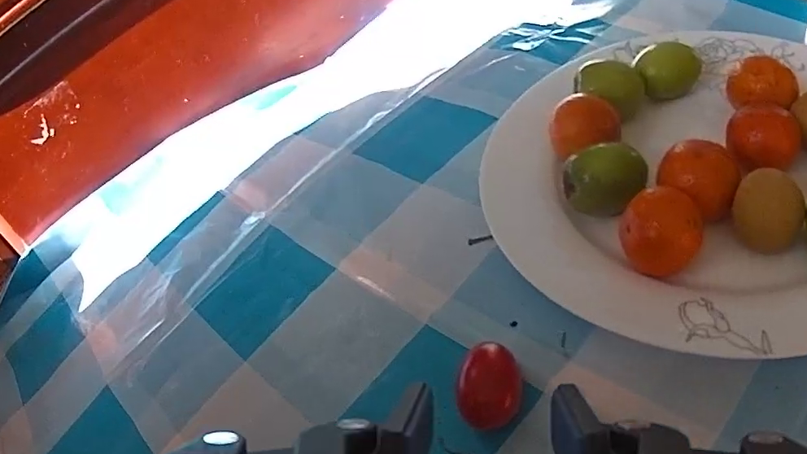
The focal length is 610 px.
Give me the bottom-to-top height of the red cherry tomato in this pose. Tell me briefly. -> I'd say 1.7 centimetres.
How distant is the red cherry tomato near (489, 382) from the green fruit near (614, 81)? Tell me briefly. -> Close to 14.9 centimetres.
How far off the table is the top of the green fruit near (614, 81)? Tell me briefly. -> It reaches 3.1 centimetres.
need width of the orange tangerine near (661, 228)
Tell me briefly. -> That'd be about 3.0 centimetres.
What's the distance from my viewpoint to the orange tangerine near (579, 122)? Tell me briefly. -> The camera is 24.2 centimetres from the orange tangerine near (579, 122).
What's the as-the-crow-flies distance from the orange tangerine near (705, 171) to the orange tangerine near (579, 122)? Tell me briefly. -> 5.9 centimetres
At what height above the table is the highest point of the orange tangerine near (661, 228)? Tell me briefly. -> It reaches 3.1 centimetres.
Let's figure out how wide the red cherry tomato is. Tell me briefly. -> Maybe 2.1 centimetres.
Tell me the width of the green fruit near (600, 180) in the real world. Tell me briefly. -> About 3.3 centimetres across.
